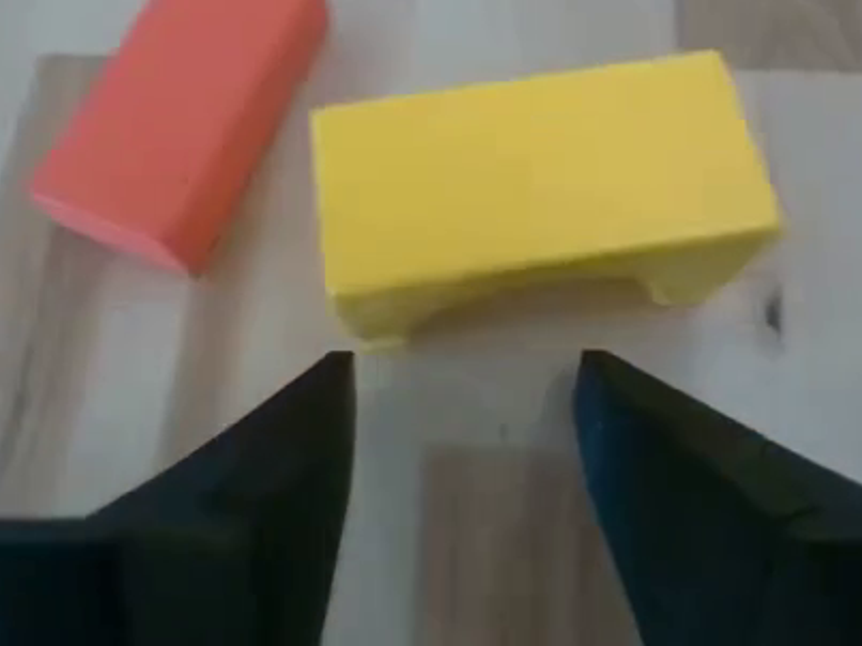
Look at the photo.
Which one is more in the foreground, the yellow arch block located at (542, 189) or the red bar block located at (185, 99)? The yellow arch block
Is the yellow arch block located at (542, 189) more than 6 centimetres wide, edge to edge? No
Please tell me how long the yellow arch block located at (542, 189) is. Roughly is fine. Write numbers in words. Six centimetres
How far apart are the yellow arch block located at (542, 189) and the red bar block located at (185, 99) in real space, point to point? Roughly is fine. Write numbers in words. Seven centimetres
